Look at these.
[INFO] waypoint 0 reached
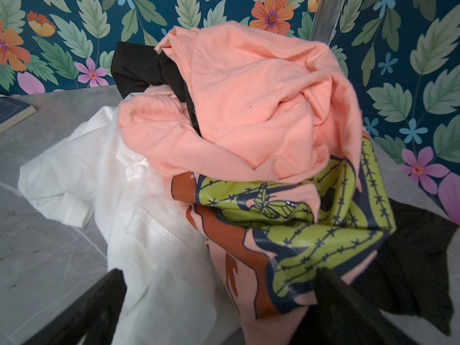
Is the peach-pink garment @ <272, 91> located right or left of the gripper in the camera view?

Right

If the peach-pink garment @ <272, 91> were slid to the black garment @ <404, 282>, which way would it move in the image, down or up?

Down

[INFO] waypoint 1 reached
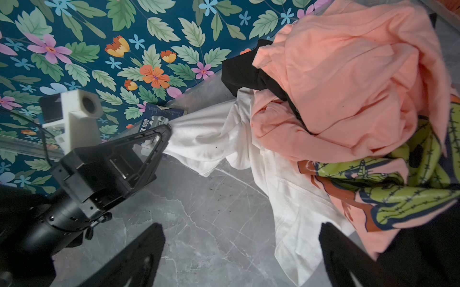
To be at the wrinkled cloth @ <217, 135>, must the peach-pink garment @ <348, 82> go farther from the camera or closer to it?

Farther

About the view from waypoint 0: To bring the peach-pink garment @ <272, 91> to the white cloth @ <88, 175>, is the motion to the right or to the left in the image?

Left

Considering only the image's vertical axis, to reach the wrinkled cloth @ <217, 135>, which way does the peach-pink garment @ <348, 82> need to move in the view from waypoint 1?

Down

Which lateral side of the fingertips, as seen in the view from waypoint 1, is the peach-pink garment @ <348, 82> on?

Right

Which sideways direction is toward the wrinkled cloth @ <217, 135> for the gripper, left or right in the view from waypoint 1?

Left

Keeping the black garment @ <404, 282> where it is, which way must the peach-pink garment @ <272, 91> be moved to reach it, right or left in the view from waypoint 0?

Right

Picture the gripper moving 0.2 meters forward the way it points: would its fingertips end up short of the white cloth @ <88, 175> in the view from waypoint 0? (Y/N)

N

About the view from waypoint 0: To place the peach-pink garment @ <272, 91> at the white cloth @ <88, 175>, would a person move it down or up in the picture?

Down

